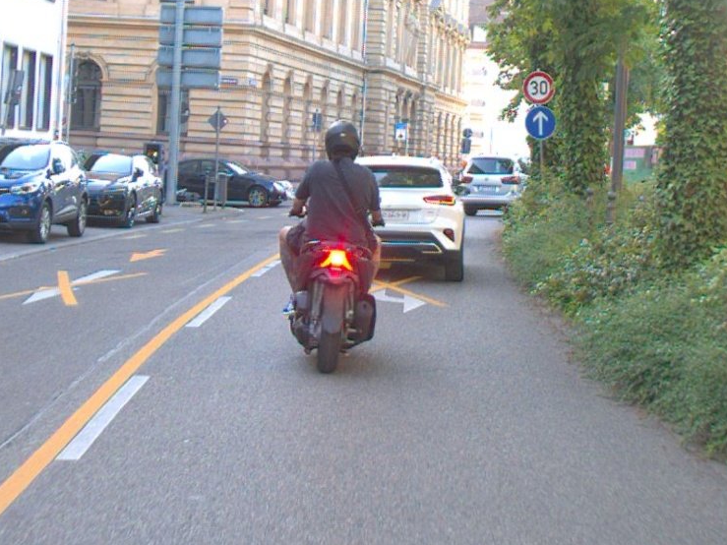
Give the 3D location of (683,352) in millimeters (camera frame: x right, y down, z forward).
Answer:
(1708, 405, 8570)

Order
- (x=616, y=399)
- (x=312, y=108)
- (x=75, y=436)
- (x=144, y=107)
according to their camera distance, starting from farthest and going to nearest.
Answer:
(x=312, y=108) → (x=144, y=107) → (x=616, y=399) → (x=75, y=436)

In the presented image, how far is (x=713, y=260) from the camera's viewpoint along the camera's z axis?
432 inches

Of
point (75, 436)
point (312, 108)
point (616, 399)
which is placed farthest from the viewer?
point (312, 108)

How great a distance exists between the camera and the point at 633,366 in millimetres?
10422

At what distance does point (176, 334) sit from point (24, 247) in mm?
11183

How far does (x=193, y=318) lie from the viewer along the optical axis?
1413 centimetres

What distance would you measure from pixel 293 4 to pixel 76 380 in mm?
54238

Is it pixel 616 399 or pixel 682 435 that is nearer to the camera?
pixel 682 435

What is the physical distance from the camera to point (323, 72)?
226 feet

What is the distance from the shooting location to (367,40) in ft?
257

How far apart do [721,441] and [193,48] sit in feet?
119

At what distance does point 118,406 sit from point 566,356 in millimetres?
4043

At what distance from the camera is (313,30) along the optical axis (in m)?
66.8

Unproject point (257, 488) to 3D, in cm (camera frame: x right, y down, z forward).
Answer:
(-48, 92, 718)

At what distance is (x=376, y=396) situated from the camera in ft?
32.9

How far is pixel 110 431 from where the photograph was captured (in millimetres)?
8573

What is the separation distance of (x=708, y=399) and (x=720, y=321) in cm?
76

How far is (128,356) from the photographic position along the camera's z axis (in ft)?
38.3

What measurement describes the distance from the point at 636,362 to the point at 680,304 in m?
0.48

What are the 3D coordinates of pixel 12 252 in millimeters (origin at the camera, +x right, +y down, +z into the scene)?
(-5040, -272, 22756)

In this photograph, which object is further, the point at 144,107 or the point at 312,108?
the point at 312,108

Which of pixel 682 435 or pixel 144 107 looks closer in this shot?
pixel 682 435
